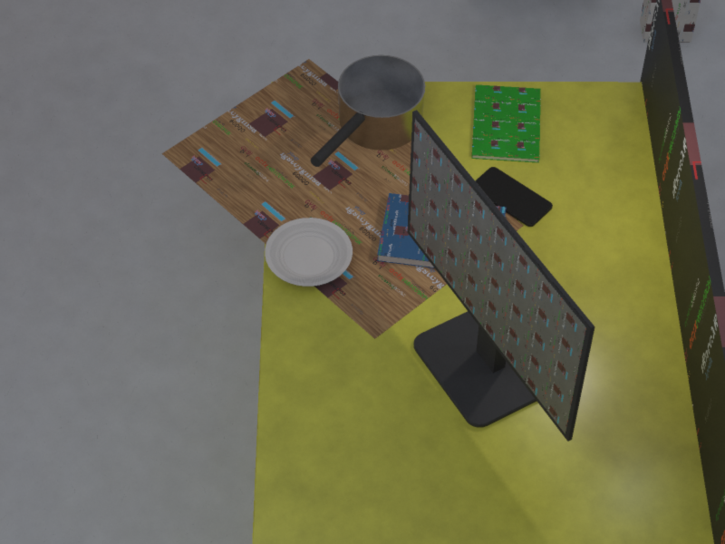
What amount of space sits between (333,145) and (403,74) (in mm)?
283

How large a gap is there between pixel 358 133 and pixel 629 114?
549 millimetres

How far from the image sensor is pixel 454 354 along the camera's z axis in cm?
282.0

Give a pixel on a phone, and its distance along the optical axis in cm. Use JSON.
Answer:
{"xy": [514, 197], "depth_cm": 304.6}

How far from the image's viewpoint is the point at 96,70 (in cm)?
414.6

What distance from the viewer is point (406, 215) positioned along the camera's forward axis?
118.23 inches

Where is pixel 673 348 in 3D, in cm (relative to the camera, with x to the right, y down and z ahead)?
(55.3, 13.6, 284.2)

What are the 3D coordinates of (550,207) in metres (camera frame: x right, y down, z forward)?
(0.357, -0.123, 3.032)

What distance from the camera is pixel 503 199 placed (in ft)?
9.980

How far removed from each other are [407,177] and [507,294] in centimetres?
57.6

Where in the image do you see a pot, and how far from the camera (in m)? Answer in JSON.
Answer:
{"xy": [376, 104], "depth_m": 3.200}

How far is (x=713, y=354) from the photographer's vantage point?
2.606 m

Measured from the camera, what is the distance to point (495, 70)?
4.155 meters

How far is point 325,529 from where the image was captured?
102.98 inches

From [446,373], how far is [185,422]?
2.903ft

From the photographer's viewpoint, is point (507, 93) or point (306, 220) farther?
point (507, 93)

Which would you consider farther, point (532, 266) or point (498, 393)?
point (498, 393)

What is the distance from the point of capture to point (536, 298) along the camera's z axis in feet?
8.126

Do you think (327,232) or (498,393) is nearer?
(498,393)
